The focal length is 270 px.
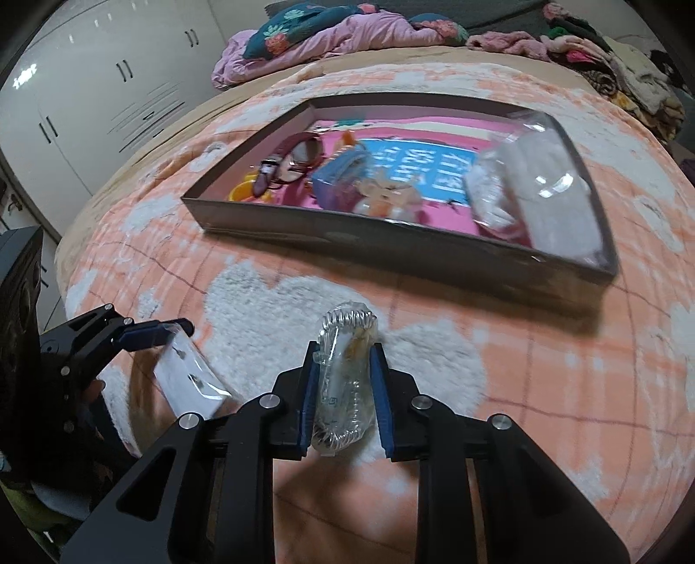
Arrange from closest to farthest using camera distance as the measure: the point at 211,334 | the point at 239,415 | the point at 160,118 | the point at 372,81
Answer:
the point at 239,415 < the point at 211,334 < the point at 372,81 < the point at 160,118

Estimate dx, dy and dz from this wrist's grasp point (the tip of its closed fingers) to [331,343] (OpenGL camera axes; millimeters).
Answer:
(-7, 12, 20)

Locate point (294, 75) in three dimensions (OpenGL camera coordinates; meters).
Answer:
(-0.147, 0.609, -0.587)

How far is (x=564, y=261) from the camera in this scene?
84 millimetres

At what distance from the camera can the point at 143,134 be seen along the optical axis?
1.47m

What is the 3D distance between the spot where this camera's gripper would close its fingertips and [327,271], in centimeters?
5.7

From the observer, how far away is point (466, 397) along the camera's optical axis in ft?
0.35

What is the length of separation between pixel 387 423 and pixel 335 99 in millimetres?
353

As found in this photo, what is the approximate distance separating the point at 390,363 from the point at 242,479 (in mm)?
93

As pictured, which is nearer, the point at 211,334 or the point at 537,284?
the point at 537,284

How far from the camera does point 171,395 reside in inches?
5.12

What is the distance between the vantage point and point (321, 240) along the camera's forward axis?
15.4 centimetres

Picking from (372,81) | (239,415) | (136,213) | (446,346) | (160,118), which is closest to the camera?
(239,415)

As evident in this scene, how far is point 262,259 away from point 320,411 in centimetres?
11.4

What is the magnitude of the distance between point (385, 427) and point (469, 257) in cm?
8.2

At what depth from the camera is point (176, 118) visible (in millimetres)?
1682

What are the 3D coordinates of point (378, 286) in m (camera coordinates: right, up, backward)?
(0.019, -0.001, -0.149)

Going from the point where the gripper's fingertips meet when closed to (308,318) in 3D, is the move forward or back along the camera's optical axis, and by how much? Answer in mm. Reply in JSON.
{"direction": "forward", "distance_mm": 21}

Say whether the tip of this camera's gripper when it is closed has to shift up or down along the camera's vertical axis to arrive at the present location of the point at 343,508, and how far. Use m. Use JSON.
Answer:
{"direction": "down", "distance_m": 0.064}

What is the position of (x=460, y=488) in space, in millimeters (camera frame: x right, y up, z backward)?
(26, -46, -43)

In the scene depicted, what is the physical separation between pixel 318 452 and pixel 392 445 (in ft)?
0.20

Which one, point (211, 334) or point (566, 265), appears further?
point (211, 334)

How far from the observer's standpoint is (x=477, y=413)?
0.10 m

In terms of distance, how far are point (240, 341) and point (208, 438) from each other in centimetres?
9.0

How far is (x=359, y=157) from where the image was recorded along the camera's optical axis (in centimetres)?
17.1

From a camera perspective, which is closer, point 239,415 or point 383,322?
point 239,415

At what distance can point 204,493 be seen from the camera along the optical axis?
0.158 ft
